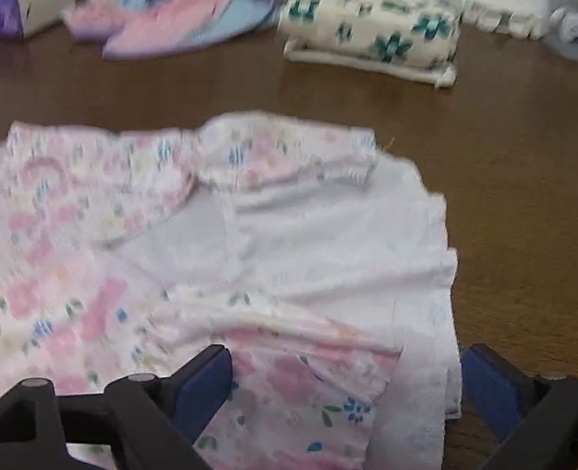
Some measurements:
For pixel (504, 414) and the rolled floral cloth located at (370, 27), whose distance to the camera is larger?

rolled floral cloth located at (370, 27)

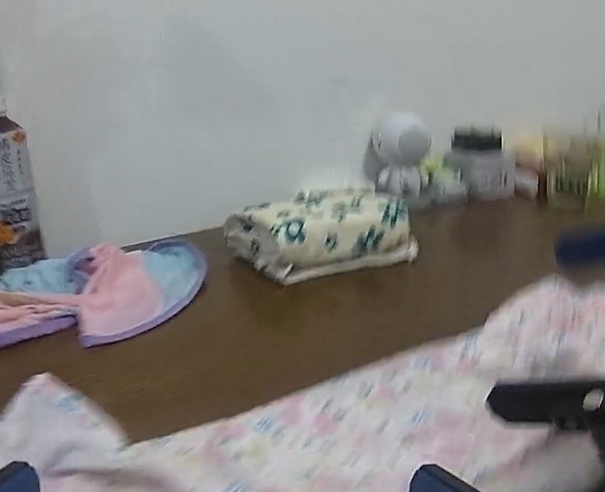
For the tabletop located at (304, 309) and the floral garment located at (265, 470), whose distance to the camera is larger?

tabletop

